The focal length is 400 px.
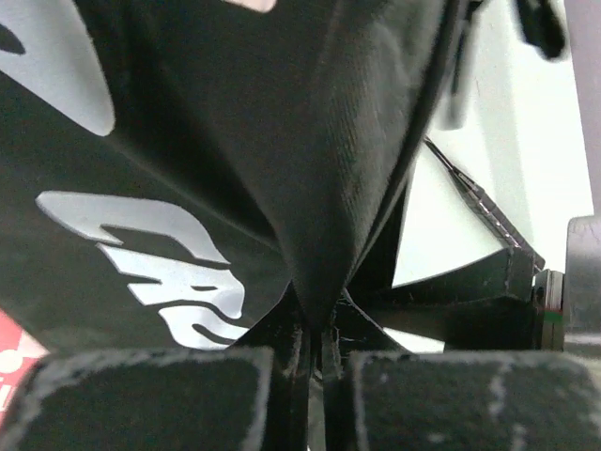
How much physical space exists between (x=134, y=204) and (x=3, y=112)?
0.078 meters

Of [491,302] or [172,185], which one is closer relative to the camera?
[491,302]

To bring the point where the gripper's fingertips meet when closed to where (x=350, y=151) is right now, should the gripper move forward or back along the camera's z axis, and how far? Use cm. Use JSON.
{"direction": "back", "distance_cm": 5.7}

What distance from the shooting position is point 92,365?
0.113ft

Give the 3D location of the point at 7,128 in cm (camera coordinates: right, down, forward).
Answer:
(-15.2, -5.0, 21.7)

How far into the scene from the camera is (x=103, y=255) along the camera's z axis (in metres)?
0.251

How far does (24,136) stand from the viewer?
22.1 cm

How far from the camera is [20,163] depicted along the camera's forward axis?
0.223 meters

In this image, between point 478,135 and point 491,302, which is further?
point 478,135

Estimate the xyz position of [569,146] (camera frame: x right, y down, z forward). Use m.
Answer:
(0.413, -0.122, 0.591)

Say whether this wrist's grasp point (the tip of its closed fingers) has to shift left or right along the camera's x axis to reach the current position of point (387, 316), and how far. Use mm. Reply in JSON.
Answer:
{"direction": "right", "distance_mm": 36}

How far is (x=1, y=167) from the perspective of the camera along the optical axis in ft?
0.718

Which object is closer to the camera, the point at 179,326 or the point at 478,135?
the point at 179,326

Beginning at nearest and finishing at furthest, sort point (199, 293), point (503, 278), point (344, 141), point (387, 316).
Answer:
point (344, 141), point (503, 278), point (387, 316), point (199, 293)

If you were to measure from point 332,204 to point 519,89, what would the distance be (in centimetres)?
54.1

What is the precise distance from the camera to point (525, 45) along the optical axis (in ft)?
1.727

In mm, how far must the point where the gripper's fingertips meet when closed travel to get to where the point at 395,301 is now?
55

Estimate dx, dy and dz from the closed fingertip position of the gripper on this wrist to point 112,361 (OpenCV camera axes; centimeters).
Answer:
(-2.2, -0.7, -11.5)

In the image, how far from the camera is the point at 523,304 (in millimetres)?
148

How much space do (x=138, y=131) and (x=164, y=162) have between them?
0.070 ft

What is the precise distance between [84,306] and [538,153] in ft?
1.878

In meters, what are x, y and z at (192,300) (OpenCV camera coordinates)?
(-0.072, 0.050, 0.275)

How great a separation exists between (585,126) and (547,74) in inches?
7.49

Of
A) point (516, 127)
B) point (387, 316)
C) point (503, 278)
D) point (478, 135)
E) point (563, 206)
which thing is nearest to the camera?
point (503, 278)

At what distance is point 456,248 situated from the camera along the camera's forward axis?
464 mm

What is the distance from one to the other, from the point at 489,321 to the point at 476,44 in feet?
1.394

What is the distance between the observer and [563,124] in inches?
22.87
